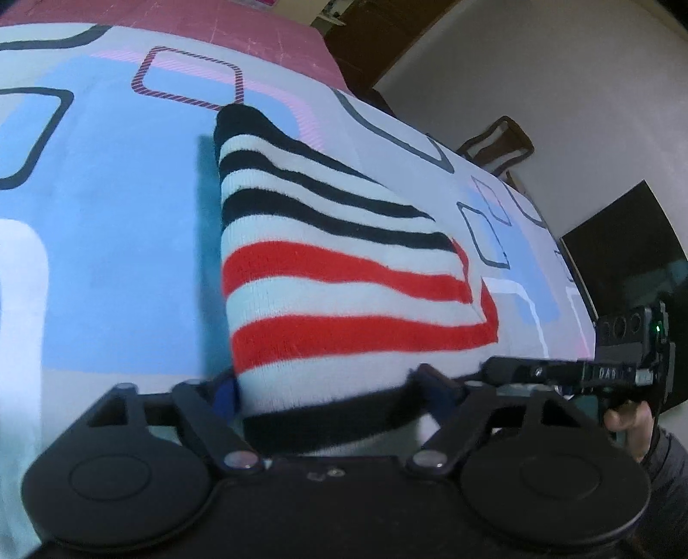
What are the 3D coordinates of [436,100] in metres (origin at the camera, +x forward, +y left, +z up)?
(2.380, -0.875, 1.703)

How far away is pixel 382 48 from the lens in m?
2.396

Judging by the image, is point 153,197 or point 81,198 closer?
point 81,198

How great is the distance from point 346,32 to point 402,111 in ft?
3.126

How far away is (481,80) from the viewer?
6.603ft

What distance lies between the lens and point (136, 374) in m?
0.108

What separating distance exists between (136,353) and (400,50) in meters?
3.450

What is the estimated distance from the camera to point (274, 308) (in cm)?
11.9

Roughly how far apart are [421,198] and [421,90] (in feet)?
9.391

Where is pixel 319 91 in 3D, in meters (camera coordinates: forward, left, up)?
(0.350, 0.024, 0.255)

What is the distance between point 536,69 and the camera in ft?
5.335

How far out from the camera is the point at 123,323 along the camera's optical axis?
0.113 meters

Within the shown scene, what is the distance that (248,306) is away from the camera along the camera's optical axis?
0.119 meters

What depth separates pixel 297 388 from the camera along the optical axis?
0.358 feet

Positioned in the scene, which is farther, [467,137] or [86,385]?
[467,137]

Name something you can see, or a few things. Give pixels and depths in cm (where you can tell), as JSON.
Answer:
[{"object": "pale sheet", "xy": [107, 240], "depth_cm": 12.2}, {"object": "folded striped garment", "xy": [344, 280]}, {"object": "patterned bedsheet", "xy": [107, 214], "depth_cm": 12.7}, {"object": "pink cover", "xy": [180, 26]}]

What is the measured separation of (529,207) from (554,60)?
195.5cm

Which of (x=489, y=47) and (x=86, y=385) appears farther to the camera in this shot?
(x=489, y=47)
